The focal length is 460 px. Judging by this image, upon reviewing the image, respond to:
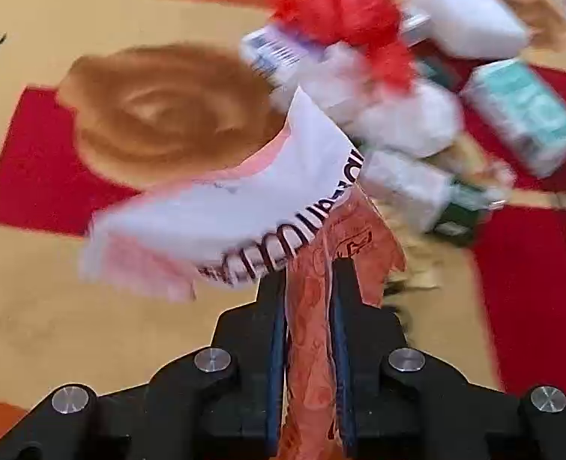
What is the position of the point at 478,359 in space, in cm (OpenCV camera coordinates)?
(8.7, 6.2, 19.3)

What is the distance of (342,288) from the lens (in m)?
0.107

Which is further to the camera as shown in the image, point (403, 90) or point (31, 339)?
point (403, 90)

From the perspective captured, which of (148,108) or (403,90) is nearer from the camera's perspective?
(403,90)

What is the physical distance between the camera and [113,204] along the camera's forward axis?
203mm

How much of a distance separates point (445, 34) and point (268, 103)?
0.421 ft

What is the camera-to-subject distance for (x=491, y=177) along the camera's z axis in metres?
0.237

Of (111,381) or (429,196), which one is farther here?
(429,196)

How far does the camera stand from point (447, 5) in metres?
0.266

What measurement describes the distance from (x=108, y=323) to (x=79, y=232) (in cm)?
4.4

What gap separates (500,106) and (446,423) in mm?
240

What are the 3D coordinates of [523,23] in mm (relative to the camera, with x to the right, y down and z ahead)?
(217, -180, 345)

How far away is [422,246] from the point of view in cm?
21.8

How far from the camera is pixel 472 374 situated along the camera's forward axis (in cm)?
18.8

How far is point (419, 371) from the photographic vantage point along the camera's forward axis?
3.11 inches

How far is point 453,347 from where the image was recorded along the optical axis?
0.194 metres

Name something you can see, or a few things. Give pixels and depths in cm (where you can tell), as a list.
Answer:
- white wrapper (230, 213)
- orange-red wrapper (312, 347): 11.2 cm

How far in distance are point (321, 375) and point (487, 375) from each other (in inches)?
4.68
